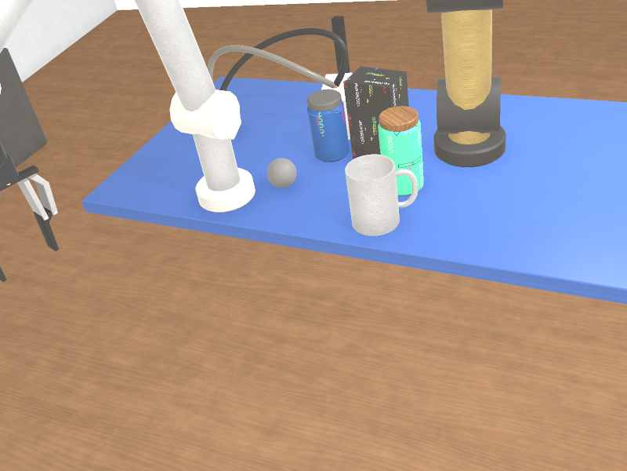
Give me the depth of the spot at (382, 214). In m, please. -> 1.16 m
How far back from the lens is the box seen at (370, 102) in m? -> 1.29 m
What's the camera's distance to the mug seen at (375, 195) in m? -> 1.14 m
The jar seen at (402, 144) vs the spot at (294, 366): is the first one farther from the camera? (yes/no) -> no
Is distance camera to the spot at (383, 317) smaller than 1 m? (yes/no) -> no
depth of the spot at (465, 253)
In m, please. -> 1.12 m
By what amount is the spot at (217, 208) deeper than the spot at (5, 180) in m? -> 0.40 m
